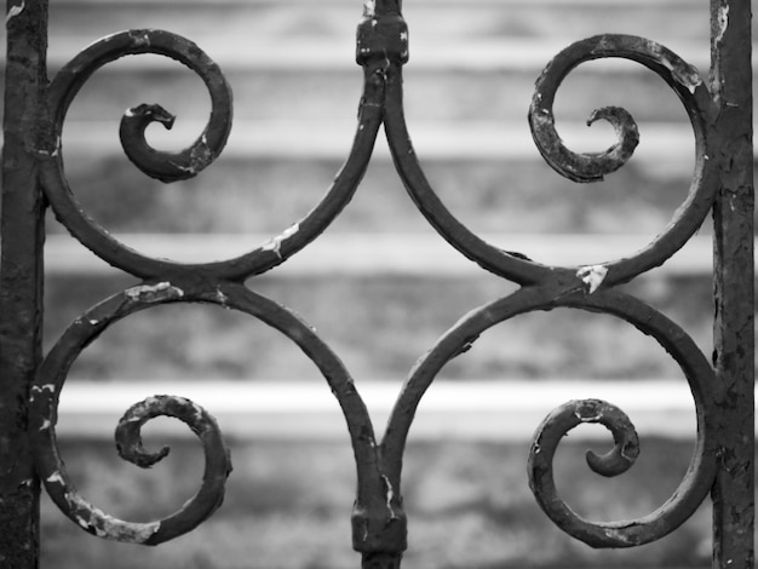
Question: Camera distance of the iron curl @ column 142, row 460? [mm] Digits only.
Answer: 474

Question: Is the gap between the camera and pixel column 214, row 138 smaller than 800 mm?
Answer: yes

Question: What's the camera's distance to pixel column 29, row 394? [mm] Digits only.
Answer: 487

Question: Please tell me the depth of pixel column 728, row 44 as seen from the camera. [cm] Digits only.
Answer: 50.2

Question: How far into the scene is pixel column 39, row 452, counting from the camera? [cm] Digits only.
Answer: 48.5

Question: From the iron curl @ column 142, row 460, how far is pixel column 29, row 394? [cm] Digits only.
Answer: 5.3

